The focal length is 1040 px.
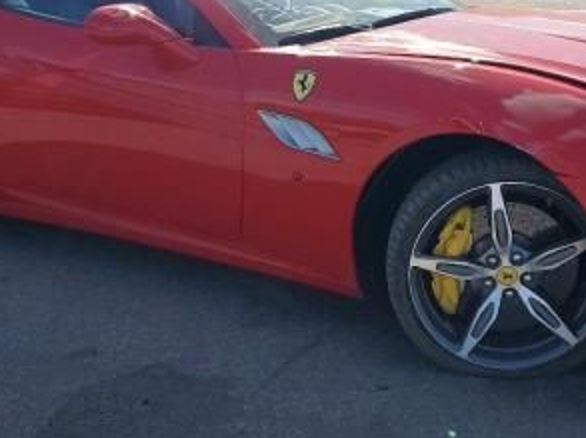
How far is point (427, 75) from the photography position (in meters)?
3.23

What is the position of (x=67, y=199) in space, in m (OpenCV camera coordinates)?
(-0.87, -0.08, 4.09)

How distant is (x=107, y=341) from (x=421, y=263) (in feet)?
3.73

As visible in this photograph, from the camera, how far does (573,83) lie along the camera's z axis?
3.09 metres

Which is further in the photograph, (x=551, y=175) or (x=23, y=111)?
(x=23, y=111)

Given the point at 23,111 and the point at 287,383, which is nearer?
the point at 287,383

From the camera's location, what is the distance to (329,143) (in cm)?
332

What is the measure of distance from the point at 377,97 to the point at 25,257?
1.89m

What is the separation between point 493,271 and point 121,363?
49.0 inches

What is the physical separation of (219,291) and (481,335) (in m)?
1.15

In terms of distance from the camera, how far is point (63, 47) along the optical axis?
399 cm

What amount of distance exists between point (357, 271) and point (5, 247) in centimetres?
183

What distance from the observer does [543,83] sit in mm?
3092

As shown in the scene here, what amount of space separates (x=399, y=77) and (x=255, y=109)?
506 millimetres

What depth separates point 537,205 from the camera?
10.1 feet

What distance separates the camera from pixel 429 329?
3295 mm

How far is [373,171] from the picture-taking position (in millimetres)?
3257

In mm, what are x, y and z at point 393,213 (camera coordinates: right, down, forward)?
(328, -20, 3408)

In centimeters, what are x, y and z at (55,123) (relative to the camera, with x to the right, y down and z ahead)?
(-90, -37, 400)

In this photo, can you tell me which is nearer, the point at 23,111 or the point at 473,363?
the point at 473,363

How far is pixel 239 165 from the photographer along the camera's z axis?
352cm
